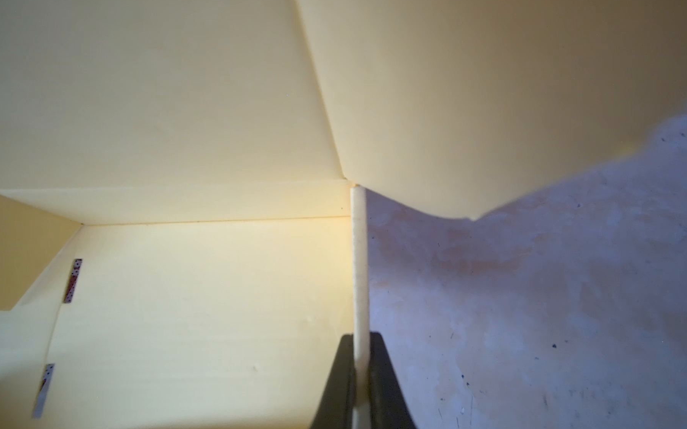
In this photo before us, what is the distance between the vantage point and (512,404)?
0.584 ft

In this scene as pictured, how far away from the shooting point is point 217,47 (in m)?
0.044

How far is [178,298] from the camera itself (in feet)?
0.472

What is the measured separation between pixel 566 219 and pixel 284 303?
22.7 centimetres

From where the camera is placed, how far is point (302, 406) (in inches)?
4.94

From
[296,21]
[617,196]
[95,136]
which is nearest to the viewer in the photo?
[296,21]

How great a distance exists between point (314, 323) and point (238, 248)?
0.191 ft

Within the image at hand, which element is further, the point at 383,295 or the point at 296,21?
the point at 383,295

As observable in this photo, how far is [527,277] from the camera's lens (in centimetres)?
20.1

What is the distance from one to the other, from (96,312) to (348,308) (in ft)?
0.439

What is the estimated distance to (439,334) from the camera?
0.218 metres

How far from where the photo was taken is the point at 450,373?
0.668 feet

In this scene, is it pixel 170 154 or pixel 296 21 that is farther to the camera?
pixel 170 154

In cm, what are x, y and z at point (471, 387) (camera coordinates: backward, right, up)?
(-19.3, 9.7, -12.2)

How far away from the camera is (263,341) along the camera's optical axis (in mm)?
136

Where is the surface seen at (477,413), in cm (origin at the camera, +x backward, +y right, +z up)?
(-18.6, 9.8, -13.5)

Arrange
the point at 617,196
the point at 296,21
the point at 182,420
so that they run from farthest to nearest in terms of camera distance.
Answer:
the point at 617,196, the point at 182,420, the point at 296,21

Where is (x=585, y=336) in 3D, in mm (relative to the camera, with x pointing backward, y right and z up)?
(-171, 167, -79)

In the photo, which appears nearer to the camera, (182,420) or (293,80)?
(293,80)

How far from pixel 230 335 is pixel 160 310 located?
4.1cm

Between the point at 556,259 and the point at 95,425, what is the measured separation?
30.1 centimetres

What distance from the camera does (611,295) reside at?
17.2 centimetres

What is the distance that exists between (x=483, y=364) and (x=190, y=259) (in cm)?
21.5
